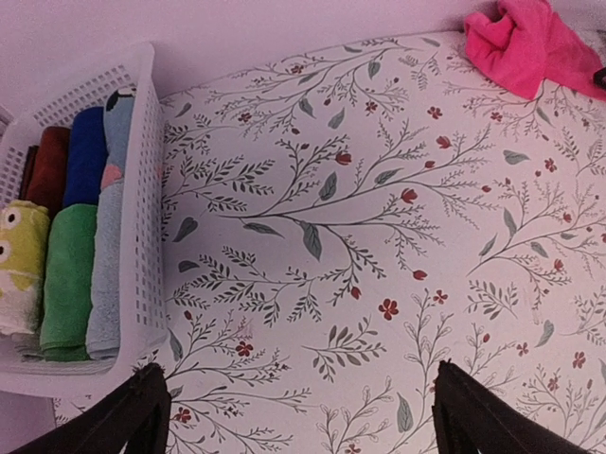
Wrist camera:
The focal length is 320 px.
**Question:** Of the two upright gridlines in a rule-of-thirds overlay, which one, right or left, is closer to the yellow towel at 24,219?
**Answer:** Left.

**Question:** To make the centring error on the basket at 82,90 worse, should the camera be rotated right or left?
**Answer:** Right.

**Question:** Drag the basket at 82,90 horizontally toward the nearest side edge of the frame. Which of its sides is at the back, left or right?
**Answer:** Right.

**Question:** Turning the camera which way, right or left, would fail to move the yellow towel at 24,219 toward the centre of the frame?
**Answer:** Right.

